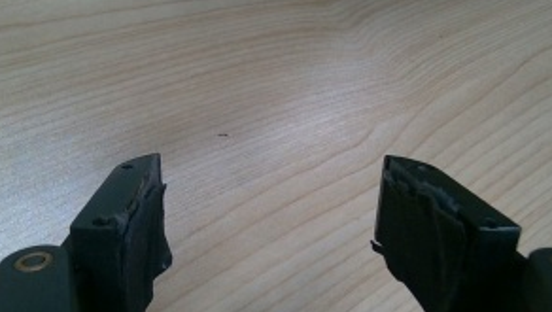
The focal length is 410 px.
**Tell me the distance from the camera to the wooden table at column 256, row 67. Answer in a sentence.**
The distance from the camera to the wooden table at column 256, row 67 is 0.174 meters.

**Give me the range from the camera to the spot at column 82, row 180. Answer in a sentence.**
From where the picture was taken, the spot at column 82, row 180 is about 0.132 meters away.

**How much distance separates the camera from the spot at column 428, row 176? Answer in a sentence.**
The picture puts the spot at column 428, row 176 at a depth of 0.093 meters.

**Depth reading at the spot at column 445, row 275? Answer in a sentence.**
Relative to the camera, the spot at column 445, row 275 sits at a depth of 0.081 meters.

